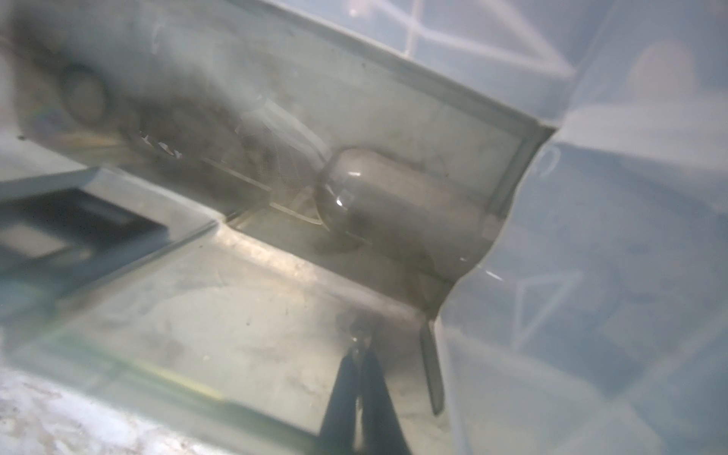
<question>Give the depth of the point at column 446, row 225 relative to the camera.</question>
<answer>Close to 7.8 centimeters.</answer>
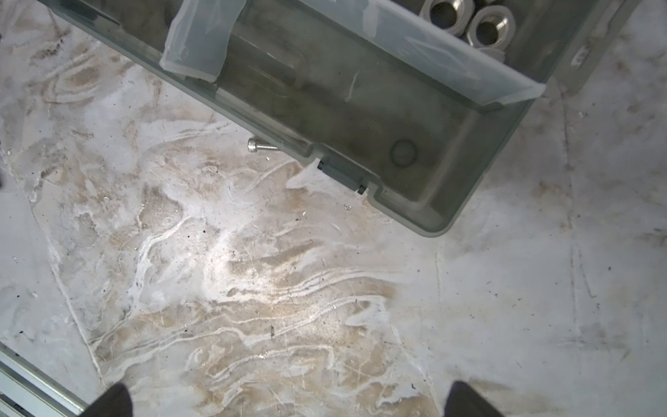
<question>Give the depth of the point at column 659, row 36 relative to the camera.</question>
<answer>Close to 18.2 centimeters.</answer>
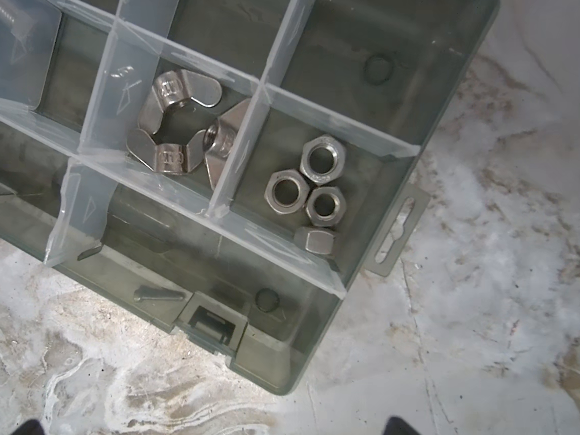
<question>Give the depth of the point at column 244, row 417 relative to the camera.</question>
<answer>Close to 23.2 centimeters.</answer>
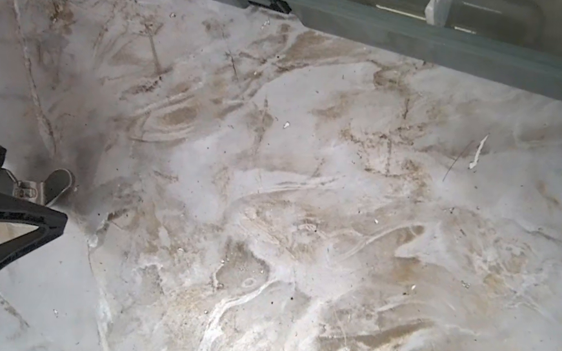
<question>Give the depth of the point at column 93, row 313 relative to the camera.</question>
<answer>Close to 30.1 centimeters.</answer>
